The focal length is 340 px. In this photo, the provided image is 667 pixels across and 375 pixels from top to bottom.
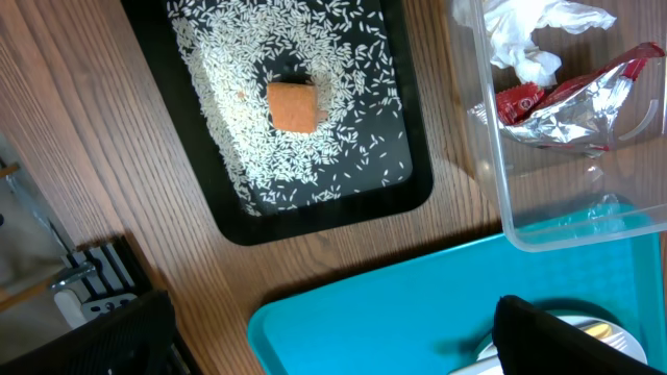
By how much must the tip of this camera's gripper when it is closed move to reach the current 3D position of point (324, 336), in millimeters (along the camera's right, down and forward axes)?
(-10, 133, 284)

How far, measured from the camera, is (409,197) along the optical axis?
0.969ft

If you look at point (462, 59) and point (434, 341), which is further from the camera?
point (434, 341)

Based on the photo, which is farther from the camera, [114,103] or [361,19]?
[114,103]

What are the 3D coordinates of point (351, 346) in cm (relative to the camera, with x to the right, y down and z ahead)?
(1.9, 17.9, 38.2)

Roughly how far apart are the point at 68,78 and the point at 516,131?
1.231 feet

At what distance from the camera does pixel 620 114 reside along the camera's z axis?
28.3cm

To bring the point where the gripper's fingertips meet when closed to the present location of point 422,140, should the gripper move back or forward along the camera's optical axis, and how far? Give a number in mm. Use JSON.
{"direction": "forward", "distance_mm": 177}

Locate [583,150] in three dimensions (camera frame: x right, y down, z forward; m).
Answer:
(0.208, -0.032, 0.281)

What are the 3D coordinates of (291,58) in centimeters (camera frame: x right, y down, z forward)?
(-3.5, -10.6, 27.5)

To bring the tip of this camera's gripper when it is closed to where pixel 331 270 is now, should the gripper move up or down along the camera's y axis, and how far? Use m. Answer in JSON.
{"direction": "down", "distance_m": 0.051}

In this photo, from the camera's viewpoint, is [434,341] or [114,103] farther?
[434,341]

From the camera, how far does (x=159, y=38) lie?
0.264 m

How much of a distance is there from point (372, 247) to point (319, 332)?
0.122 meters

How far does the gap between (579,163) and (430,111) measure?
0.469 ft

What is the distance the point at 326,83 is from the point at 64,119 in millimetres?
243

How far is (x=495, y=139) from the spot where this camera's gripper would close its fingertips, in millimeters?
153

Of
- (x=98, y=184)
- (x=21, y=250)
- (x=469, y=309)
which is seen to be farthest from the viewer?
(x=21, y=250)

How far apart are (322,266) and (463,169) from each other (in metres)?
0.167

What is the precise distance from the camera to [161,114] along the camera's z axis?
301 mm

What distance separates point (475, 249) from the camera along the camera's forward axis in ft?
1.082

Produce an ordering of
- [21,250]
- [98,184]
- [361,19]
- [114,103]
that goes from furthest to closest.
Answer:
[21,250]
[98,184]
[114,103]
[361,19]

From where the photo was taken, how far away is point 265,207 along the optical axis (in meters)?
0.325

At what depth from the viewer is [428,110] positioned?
289mm

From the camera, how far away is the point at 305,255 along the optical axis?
0.346 meters

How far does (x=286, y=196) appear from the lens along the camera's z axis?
1.049 ft

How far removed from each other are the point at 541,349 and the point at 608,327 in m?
0.365
